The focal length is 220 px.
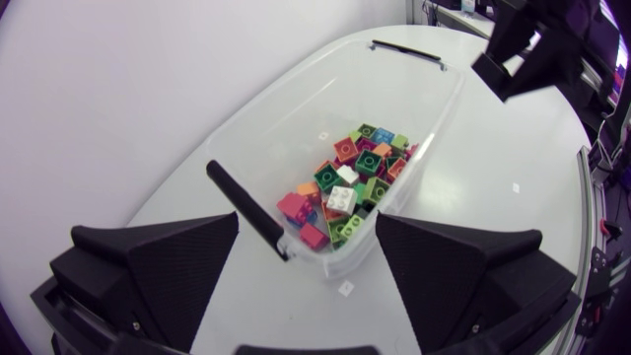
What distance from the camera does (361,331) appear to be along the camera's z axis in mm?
215

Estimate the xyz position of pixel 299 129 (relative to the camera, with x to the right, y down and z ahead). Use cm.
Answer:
(-1.0, -4.3, 30.4)

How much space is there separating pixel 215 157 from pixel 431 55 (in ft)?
0.945

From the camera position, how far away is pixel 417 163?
6.06 inches

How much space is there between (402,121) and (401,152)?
0.052 metres

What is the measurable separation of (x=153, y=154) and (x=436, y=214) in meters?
0.580

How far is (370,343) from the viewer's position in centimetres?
20.1

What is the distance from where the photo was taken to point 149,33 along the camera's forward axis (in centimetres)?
31.8

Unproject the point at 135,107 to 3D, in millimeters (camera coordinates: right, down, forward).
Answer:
(-363, -113, 364)

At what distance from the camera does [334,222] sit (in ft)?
0.964

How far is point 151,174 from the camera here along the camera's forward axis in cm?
44.6

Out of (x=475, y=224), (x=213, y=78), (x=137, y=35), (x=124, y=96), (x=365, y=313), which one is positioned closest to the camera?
(x=365, y=313)

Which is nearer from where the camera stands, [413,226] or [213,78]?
[413,226]

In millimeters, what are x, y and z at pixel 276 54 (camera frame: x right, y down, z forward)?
(-88, -314, 605)

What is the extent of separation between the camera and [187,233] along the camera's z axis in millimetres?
62

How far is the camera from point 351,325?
223mm

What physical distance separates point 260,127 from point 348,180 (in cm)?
14.8

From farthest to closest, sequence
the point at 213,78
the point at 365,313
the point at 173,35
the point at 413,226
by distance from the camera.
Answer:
the point at 213,78 > the point at 173,35 > the point at 365,313 > the point at 413,226

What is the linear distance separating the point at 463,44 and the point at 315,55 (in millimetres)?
563

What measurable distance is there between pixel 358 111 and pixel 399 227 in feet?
1.053

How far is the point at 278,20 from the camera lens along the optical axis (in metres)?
0.551

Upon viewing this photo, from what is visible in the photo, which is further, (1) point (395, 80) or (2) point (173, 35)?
(2) point (173, 35)

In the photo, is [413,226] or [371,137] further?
[371,137]
